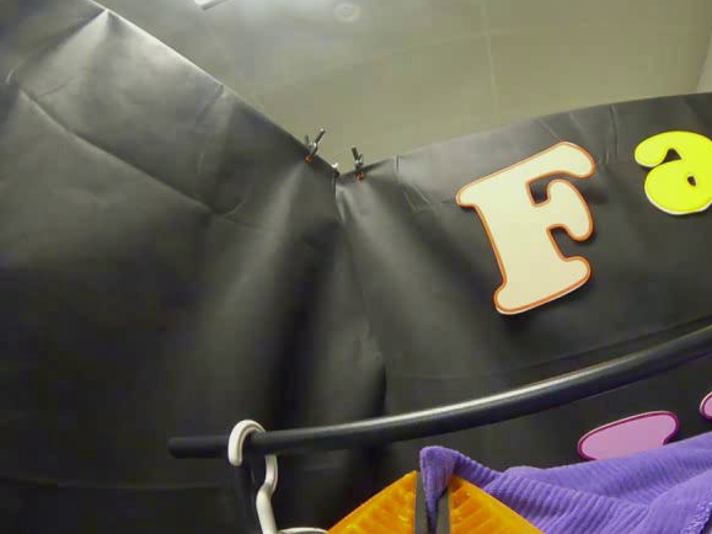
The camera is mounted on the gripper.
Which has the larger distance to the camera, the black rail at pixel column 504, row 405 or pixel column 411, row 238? Pixel column 411, row 238.
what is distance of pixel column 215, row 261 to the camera 451 mm.
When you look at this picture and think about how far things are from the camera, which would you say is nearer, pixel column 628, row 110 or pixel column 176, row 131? Pixel column 176, row 131.
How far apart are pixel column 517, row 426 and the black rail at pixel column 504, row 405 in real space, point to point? 374 mm.
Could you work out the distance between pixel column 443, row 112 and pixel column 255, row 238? 1614 mm.
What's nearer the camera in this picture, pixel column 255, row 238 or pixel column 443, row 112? Pixel column 255, row 238.
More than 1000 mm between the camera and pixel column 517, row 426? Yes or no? No.
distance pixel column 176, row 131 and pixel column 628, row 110 890 mm.
